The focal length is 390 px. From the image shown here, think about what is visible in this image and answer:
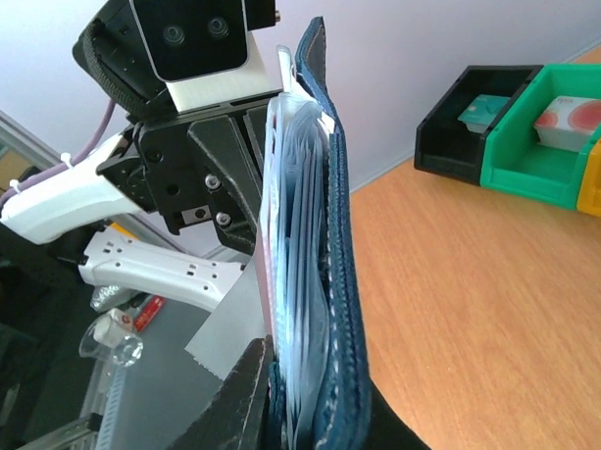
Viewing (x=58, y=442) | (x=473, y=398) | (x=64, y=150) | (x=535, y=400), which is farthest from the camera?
(x=58, y=442)

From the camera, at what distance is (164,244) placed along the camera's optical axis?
31.78 inches

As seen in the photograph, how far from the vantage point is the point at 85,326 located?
9.429 ft

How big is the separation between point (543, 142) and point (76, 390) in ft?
9.411

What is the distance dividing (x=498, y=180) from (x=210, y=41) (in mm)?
462

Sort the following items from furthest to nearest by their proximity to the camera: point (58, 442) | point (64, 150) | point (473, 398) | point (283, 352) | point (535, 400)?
point (58, 442), point (64, 150), point (473, 398), point (535, 400), point (283, 352)

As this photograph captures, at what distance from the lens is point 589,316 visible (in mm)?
392

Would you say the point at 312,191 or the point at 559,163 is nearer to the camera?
the point at 312,191

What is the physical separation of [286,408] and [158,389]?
72.2 centimetres

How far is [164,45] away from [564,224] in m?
0.488

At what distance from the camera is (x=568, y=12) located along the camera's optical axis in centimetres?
62.6

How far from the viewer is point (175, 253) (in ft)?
1.594

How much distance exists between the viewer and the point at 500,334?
0.430m

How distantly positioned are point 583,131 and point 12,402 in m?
3.640

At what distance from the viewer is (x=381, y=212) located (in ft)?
2.134

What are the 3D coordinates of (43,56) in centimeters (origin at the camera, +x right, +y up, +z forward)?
(-38.0, 25.0, 55.7)

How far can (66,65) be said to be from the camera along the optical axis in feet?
1.864

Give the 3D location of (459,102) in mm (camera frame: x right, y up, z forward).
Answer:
(255, 197, 618)

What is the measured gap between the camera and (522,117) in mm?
514

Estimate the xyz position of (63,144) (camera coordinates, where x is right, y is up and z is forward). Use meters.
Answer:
(-0.408, 0.138, 0.650)

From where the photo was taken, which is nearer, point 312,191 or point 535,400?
point 312,191

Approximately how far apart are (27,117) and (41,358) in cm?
304.0

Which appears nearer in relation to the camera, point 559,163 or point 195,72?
point 195,72
